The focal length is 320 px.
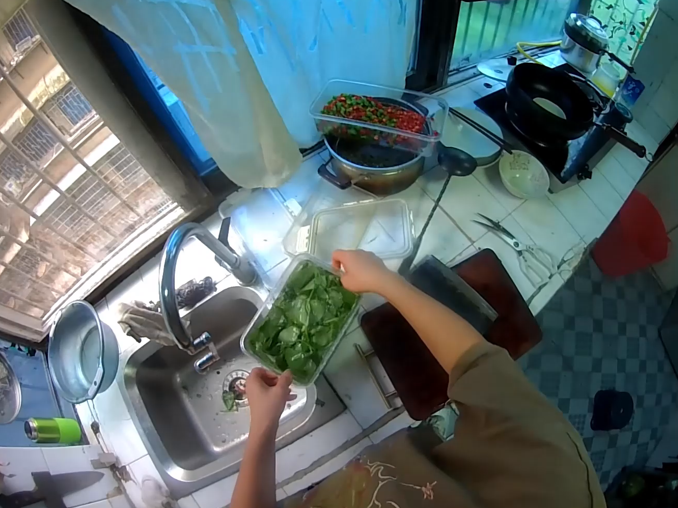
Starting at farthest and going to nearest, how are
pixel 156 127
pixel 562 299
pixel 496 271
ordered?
pixel 562 299 > pixel 496 271 > pixel 156 127

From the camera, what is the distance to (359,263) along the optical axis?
524 mm

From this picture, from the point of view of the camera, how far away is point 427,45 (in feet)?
2.433

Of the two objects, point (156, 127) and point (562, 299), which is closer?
point (156, 127)

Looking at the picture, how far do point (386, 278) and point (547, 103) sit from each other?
673mm

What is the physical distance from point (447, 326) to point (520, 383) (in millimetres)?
145

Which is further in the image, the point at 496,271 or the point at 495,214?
the point at 495,214

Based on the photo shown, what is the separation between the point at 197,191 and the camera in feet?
2.313

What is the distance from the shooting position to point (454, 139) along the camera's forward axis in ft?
2.401

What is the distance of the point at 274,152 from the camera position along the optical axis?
0.605m

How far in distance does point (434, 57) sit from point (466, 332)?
2.631 feet

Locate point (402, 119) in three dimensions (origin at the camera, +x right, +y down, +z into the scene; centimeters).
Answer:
(14.2, -30.3, 66.6)

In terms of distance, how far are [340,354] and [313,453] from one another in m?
0.220

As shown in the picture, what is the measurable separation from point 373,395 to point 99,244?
2.286 ft

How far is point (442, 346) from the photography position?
0.415 meters

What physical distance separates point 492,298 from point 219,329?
25.39 inches

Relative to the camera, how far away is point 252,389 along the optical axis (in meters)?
0.454

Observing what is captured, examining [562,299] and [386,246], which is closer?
[386,246]

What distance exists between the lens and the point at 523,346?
1.800 ft

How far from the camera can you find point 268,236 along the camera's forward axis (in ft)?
2.522

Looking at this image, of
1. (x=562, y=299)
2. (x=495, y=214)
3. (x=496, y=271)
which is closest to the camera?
(x=496, y=271)

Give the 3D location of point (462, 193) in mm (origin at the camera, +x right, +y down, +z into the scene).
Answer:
(310, -154, 756)

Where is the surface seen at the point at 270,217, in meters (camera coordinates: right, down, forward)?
(-0.171, -0.092, 0.785)
